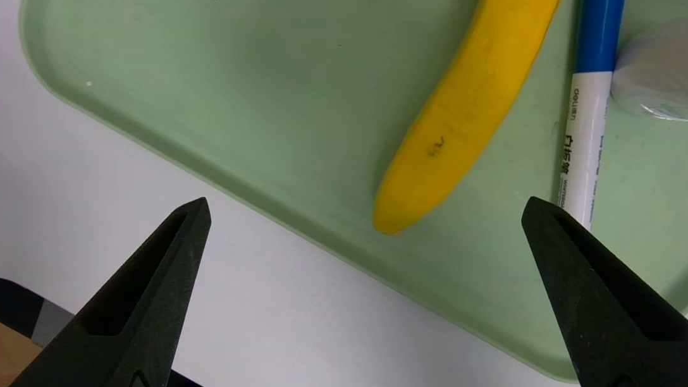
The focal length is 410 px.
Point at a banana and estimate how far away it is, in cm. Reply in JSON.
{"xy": [465, 110], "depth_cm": 17.4}
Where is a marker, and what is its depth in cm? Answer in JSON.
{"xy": [577, 177], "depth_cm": 19.4}
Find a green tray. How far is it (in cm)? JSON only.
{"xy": [268, 88], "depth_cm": 21.9}
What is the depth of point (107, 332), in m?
0.078
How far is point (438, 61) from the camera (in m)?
0.202
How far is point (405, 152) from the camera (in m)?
0.187
